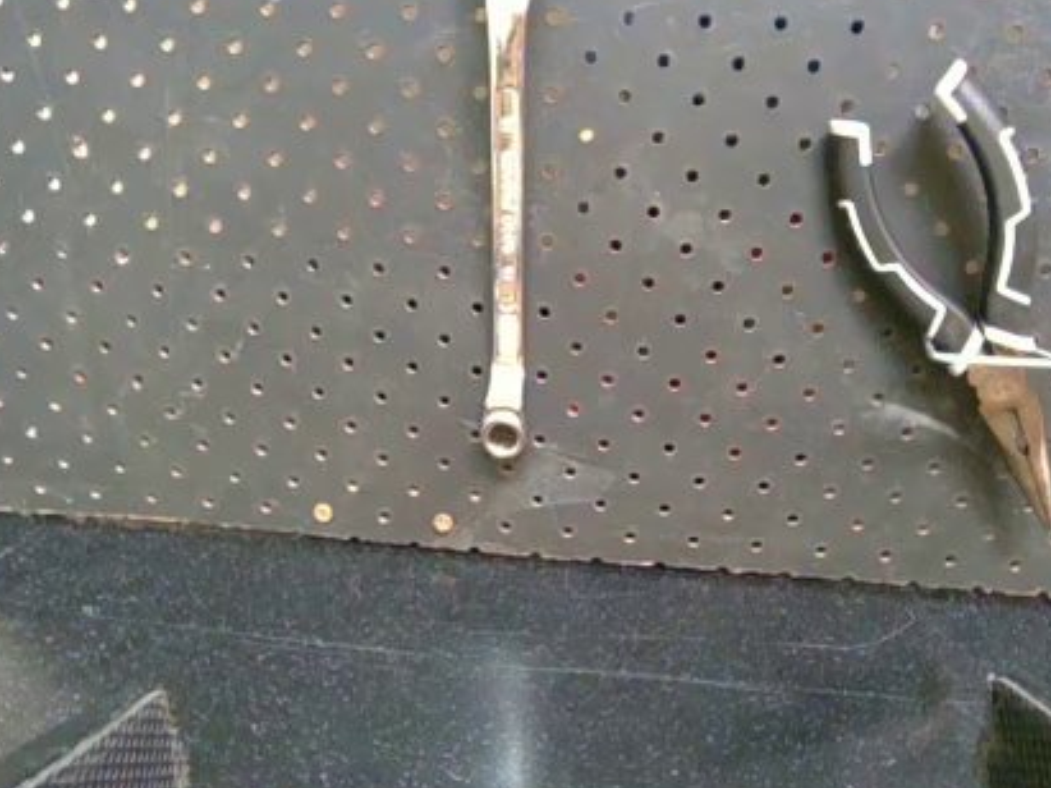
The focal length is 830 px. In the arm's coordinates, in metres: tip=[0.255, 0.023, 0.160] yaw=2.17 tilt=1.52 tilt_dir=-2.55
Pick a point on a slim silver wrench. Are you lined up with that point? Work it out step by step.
Slim silver wrench: at (502, 221)
Where the gripper would land, going straight down: below the image
Error right in the image ≈ -0.035 m
Error up in the image ≈ 0.233 m
Image right, in the arm's axes = (cos(yaw), sin(yaw)) = (cos(2.17), sin(2.17)) = (-0.564, 0.826)
Image up, in the arm's axes = (-sin(yaw), cos(yaw)) = (-0.826, -0.564)
Move = error right × image right + error up × image up = -0.035 × (-0.564, 0.826) + 0.233 × (-0.826, -0.564) = (-0.173, -0.160) m
New position = tip + move = (0.255, 0.023) + (-0.173, -0.160) = (0.082, -0.137) m
Length of the move = √((-0.173)² + (-0.160)²) = 0.236 m
Lined up (within 0.02 m)? 0.236 ≥ 0.02, so no
